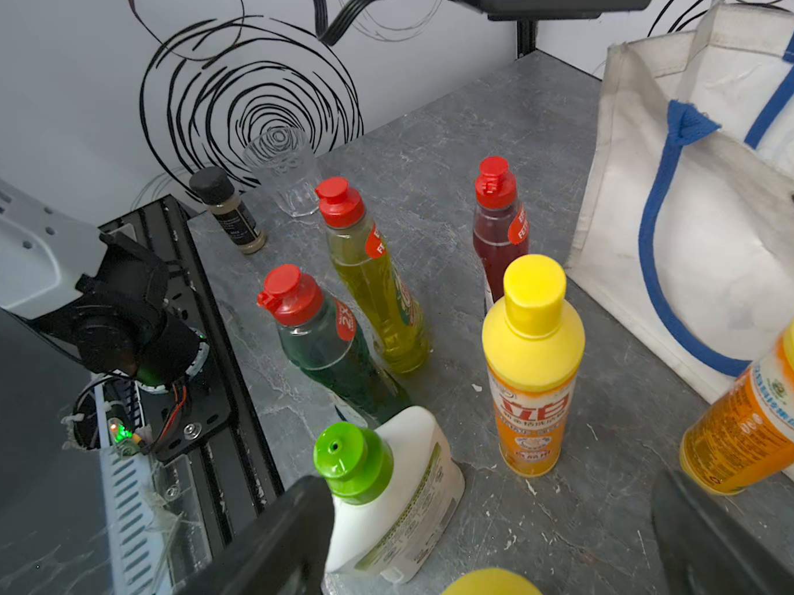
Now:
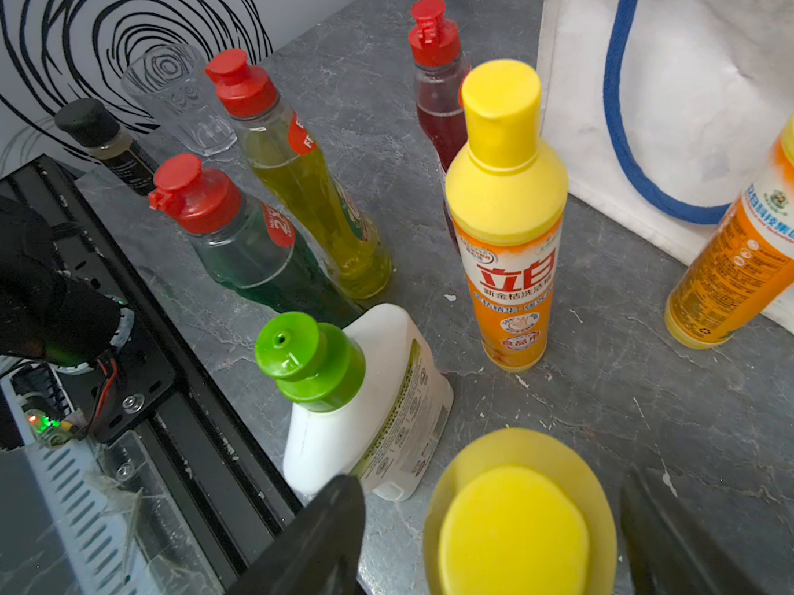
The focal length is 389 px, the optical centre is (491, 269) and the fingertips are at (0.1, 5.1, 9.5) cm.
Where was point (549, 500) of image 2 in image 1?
out of view
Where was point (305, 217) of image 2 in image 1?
[366, 305]
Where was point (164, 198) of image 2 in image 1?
[268, 298]
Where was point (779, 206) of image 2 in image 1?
[779, 395]
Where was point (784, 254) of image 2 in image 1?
[785, 436]
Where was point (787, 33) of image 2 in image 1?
out of view
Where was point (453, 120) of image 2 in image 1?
[501, 249]
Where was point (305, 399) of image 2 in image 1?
[343, 494]
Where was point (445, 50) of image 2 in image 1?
[503, 198]
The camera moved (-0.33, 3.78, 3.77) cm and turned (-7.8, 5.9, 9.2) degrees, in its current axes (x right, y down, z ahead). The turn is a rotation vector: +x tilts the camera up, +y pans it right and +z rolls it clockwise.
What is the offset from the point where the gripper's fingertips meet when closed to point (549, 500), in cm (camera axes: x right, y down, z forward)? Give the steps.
In image 1: out of view, so can't triangulate
Depth by eye ≈ 8.2 cm
Right of the camera ≈ 1.2 cm
Down from the camera ≈ 4.5 cm
Offset = (right, down, depth) - fingertips = (1.2, 4.5, 8.2) - (0.1, 5.1, 9.5) = (1.1, -0.6, -1.3) cm
Between the fingers? maybe
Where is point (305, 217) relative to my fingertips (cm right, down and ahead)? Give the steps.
In image 1: (366, 305)
Lens distortion: small, but non-square pixels can throw off triangulation
Depth by eye ≈ 27.1 cm
Right of the camera ≈ -13.0 cm
Down from the camera ≈ -3.4 cm
Offset = (right, down, depth) - fingertips = (-13.0, -3.4, 27.1) - (0.1, 5.1, 9.5) = (-13.1, -8.5, 17.6) cm
Between the fingers? no
